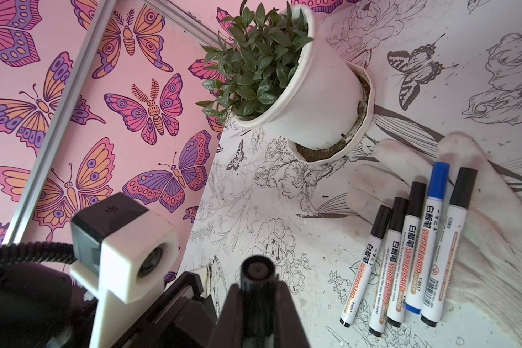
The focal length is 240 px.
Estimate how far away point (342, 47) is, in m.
0.43
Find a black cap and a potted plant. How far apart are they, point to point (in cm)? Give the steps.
Black cap: at (462, 193), depth ≈ 21.5 cm
Potted plant: at (284, 84), depth ≈ 28.2 cm
Difference across the image ≈ 18.8 cm
Depth difference = 28.2 − 21.5 = 6.7 cm
Distance = √(difference across the image² + depth difference²) = √(18.8² + 6.7²) = 20.0 cm
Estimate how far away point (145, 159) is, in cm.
69.9
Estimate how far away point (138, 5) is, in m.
0.65
